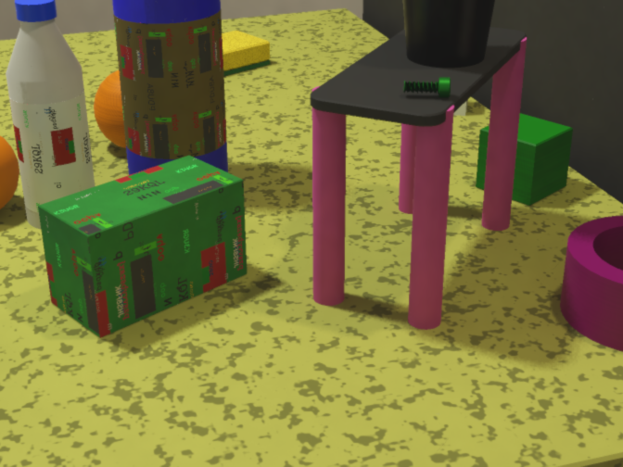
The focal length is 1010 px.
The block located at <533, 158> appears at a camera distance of 831 mm.
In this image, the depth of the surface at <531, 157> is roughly 832 mm.
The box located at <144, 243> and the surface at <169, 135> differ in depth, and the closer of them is the box located at <144, 243>.
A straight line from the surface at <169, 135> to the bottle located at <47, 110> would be 107 mm long.
